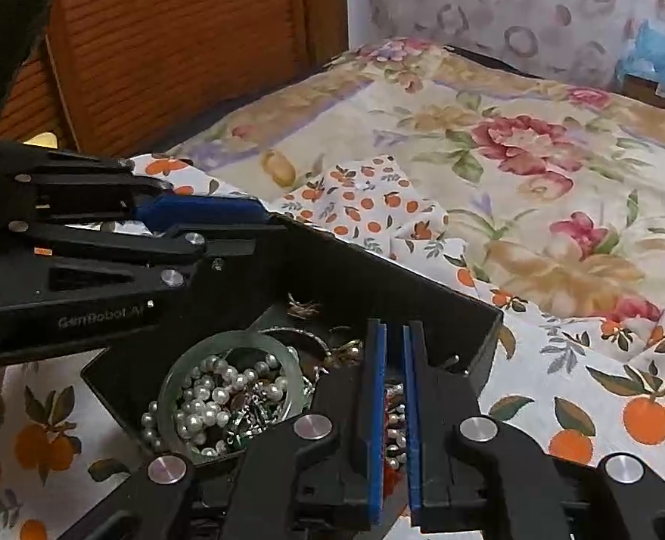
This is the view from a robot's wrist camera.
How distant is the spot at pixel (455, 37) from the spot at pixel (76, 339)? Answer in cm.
216.8 cm

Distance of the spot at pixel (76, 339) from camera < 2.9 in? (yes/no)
no

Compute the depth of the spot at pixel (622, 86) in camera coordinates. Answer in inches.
55.2 in

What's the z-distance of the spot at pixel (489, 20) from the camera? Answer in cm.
173.9 cm

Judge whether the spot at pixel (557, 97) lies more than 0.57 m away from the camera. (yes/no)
yes

